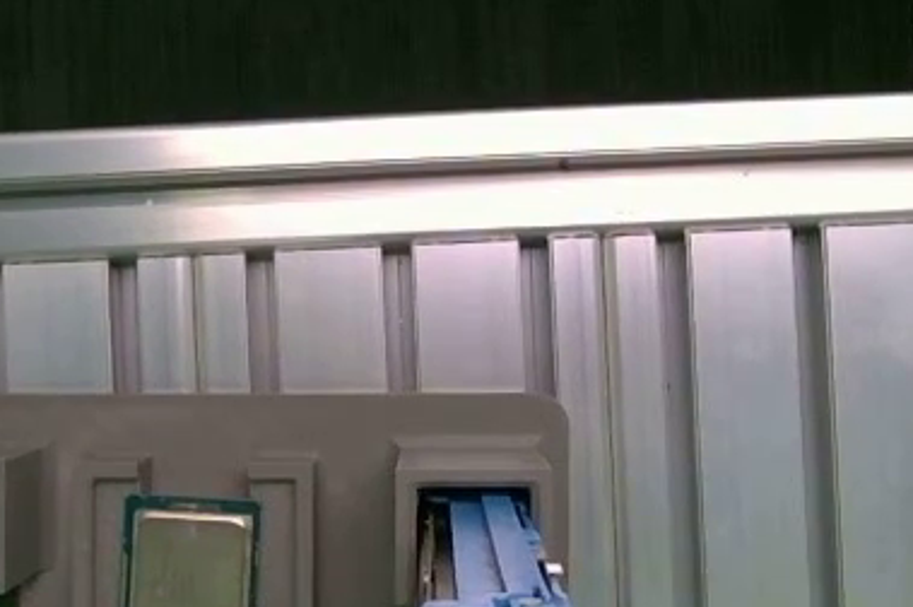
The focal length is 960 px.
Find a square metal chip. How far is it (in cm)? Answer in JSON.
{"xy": [189, 547], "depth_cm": 25.5}
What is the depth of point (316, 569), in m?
0.266
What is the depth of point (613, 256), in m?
0.278
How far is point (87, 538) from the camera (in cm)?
25.8
